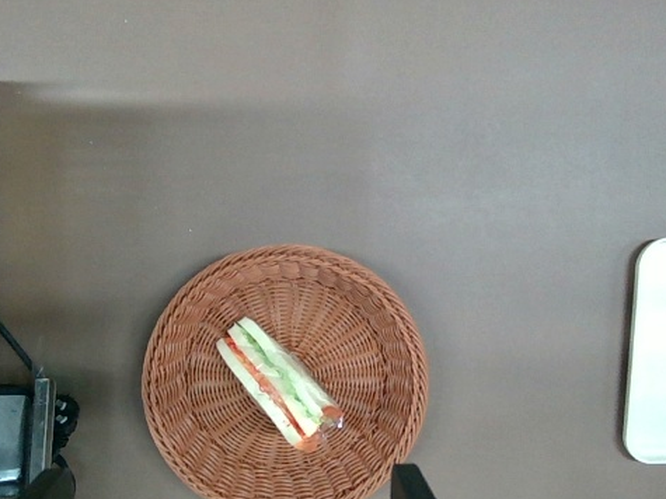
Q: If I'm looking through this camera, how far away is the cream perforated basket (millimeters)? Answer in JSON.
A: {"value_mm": null}
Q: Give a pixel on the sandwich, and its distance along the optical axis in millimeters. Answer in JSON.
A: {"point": [276, 383], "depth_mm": 505}
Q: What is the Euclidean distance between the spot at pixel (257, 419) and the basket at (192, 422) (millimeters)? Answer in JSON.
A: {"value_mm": 70}
